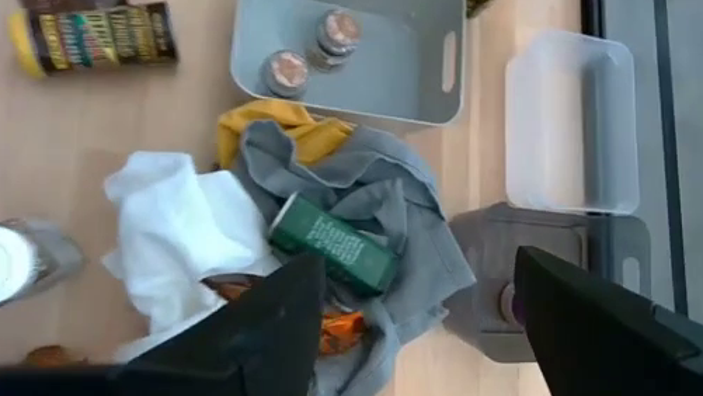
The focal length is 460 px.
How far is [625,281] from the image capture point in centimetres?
46.6

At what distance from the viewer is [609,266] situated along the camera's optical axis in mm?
487

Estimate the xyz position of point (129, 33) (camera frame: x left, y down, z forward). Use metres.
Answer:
(0.170, -0.127, 0.355)

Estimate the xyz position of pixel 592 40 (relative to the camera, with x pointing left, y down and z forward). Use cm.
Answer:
(-25.7, -16.8, 46.8)

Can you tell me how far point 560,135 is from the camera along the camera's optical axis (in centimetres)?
52.7

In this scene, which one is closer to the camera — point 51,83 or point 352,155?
point 352,155

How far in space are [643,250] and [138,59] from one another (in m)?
0.503

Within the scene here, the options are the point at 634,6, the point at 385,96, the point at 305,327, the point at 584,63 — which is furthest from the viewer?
the point at 634,6

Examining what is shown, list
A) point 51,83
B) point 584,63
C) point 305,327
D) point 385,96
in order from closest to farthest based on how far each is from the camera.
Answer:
1. point 305,327
2. point 51,83
3. point 385,96
4. point 584,63

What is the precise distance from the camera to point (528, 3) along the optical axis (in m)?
0.531

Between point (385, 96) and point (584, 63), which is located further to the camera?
point (584, 63)

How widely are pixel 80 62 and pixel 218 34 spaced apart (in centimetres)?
11.8

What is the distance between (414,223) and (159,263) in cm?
16.6

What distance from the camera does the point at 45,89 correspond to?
37.7 cm

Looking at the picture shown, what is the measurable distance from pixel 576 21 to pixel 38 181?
595mm

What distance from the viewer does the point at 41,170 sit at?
372mm

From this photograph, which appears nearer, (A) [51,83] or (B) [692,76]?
(A) [51,83]

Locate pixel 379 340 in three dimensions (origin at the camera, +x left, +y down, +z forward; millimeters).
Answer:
(-20, 97, 312)

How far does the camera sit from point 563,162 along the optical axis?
52.5cm

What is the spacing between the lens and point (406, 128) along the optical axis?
1.346 ft

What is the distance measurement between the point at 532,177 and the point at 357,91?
19.6 centimetres

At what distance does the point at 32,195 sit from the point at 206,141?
13.9 cm

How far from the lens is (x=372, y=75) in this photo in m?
0.461
